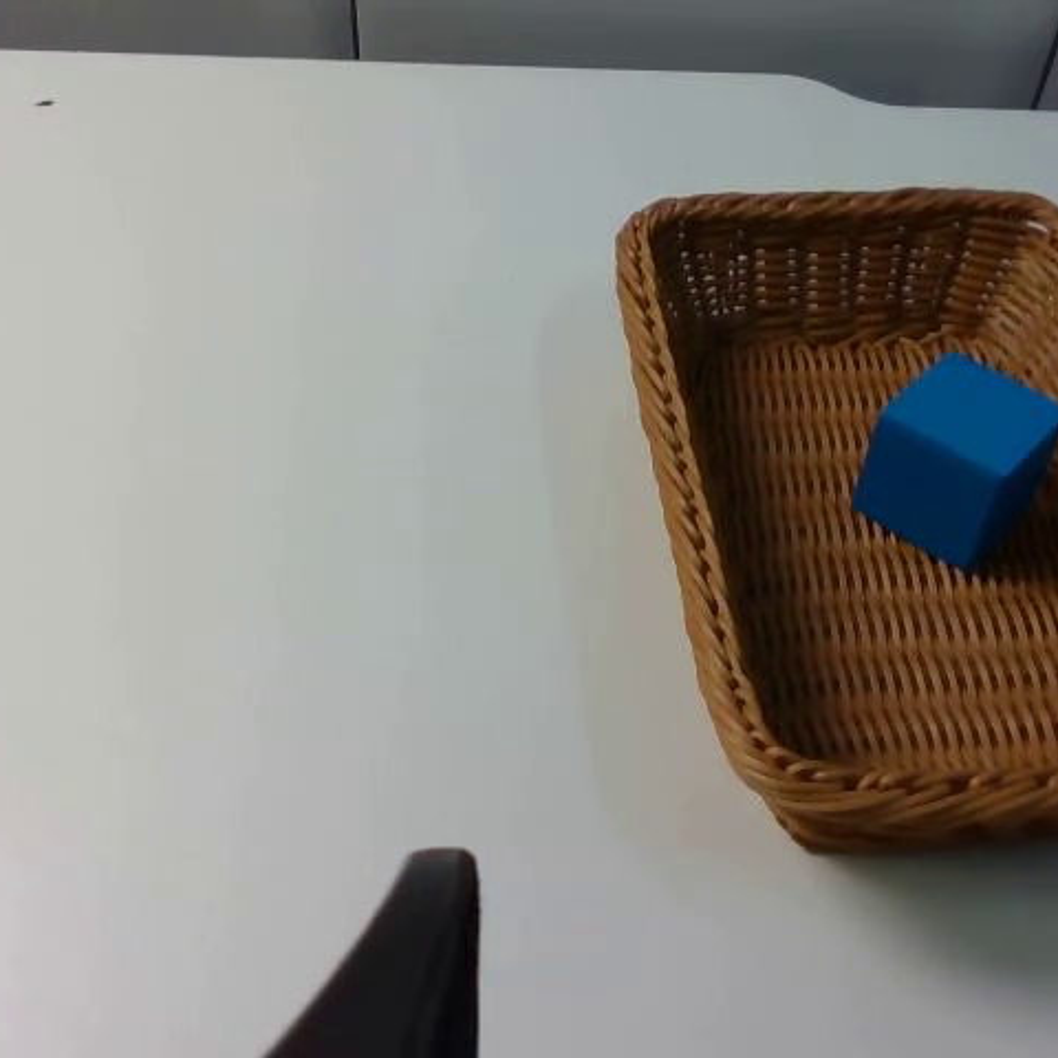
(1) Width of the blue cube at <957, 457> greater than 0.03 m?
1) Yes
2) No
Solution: 1) Yes
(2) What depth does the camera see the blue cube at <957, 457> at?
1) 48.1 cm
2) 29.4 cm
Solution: 1) 48.1 cm
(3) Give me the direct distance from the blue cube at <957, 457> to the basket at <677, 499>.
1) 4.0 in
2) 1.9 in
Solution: 1) 4.0 in
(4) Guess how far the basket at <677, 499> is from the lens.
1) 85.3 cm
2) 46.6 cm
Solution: 2) 46.6 cm
